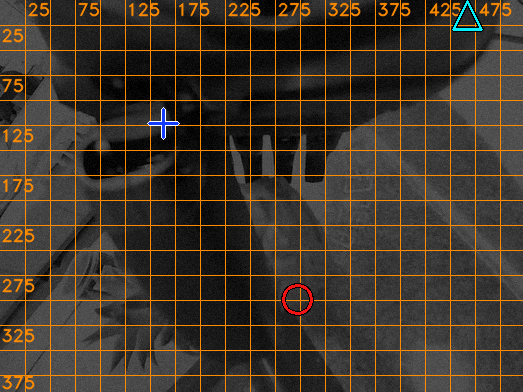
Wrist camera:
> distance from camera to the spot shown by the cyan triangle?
1.6 in
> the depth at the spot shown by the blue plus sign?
1.9 in
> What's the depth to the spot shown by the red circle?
4.4 in
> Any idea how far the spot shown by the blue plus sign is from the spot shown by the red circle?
3.7 in
